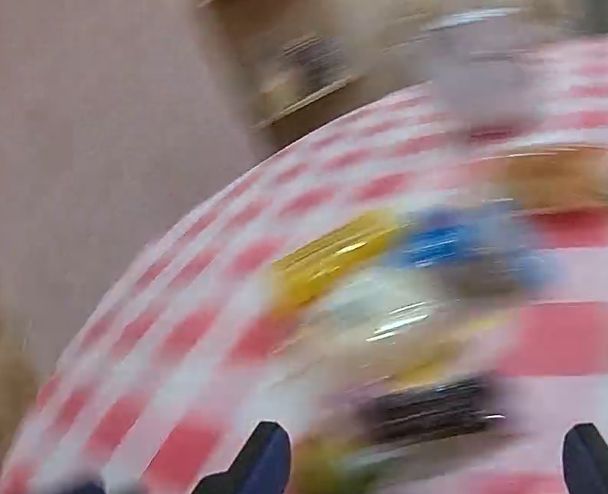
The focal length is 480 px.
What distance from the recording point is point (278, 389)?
0.961ft

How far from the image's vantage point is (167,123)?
3.610ft

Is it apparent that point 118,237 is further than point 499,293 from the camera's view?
Yes

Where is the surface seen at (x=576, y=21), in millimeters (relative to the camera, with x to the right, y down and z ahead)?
(716, -677, 1085)

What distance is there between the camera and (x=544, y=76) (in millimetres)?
625

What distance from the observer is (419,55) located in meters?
0.485

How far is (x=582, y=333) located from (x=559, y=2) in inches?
49.64

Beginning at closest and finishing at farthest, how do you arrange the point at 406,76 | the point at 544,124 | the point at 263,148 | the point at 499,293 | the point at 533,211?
the point at 499,293
the point at 533,211
the point at 544,124
the point at 263,148
the point at 406,76

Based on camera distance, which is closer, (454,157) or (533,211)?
(533,211)

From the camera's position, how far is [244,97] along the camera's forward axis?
3.775 feet

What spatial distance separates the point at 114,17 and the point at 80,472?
1.016 metres

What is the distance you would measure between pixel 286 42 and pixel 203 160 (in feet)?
1.386

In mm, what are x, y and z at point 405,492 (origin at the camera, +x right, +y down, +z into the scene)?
(40, 107, 184)

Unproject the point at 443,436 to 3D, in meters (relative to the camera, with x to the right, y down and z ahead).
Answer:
(0.057, 0.080, 0.185)

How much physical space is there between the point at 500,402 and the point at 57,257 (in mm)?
1323

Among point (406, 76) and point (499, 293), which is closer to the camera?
point (499, 293)

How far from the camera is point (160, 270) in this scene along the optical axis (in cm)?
63.2

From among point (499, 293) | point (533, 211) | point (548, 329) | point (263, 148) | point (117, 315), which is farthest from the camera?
point (263, 148)

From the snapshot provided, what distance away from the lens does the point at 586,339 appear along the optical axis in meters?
0.202

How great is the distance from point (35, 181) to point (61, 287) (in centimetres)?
31.6

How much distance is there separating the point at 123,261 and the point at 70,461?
0.951 metres

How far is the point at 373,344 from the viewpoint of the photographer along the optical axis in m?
0.229

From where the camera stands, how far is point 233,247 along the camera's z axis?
1.835 feet
